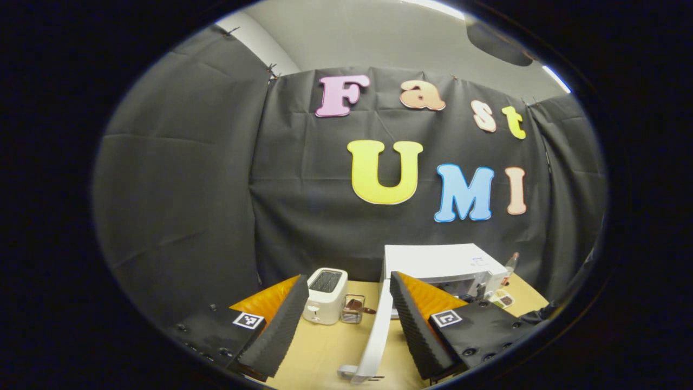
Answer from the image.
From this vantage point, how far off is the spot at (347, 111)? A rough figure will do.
approximately 80 centimetres
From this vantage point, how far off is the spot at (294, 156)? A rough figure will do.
approximately 80 centimetres
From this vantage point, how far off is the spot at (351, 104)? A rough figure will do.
approximately 80 centimetres
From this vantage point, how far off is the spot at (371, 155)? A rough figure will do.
approximately 78 centimetres
